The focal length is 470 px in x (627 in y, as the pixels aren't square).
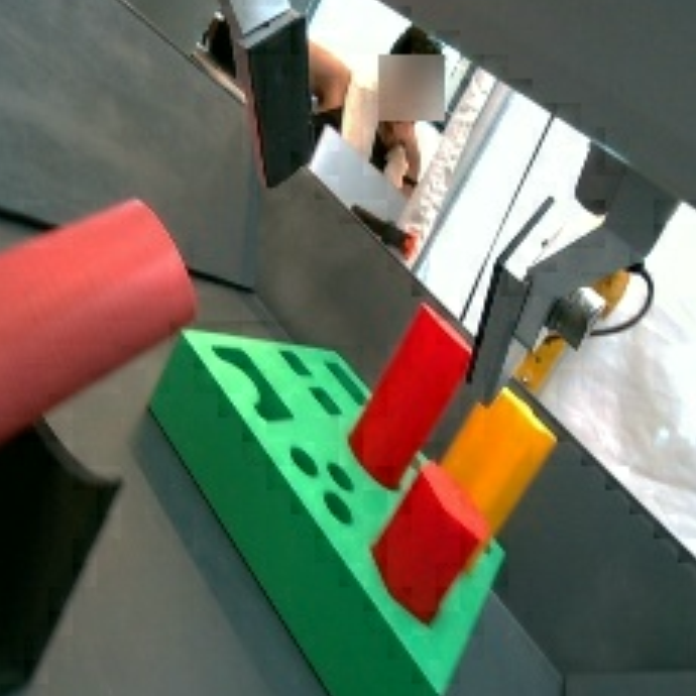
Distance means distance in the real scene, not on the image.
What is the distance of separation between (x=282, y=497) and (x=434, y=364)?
0.427ft

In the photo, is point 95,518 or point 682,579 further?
point 682,579

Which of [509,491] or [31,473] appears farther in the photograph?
[509,491]

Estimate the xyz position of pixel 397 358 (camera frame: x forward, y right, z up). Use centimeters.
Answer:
(35.6, 3.8, -0.6)

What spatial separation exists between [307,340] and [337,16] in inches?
166.05

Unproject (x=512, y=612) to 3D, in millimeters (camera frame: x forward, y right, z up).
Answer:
(483, 170, -205)

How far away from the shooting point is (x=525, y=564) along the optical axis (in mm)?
488

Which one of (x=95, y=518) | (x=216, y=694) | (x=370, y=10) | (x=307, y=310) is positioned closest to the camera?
(x=95, y=518)

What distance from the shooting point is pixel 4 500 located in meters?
0.176

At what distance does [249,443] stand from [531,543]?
340 mm

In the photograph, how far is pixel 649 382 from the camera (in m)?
0.553

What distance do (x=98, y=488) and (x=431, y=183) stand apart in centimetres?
54.7

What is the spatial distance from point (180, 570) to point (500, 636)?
0.315 m

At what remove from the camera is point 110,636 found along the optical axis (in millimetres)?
205

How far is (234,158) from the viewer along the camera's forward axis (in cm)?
63.6

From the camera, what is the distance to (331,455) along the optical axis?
0.337m

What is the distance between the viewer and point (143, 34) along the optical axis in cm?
51.5

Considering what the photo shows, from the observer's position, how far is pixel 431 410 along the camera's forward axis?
0.348 metres

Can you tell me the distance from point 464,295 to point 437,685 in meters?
0.457

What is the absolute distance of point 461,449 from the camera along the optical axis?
1.126 feet

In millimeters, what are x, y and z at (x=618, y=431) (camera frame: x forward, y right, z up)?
(562, 327, -75)

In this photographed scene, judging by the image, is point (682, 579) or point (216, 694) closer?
point (216, 694)

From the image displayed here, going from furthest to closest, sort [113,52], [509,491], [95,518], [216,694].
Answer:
[113,52] > [509,491] > [216,694] > [95,518]
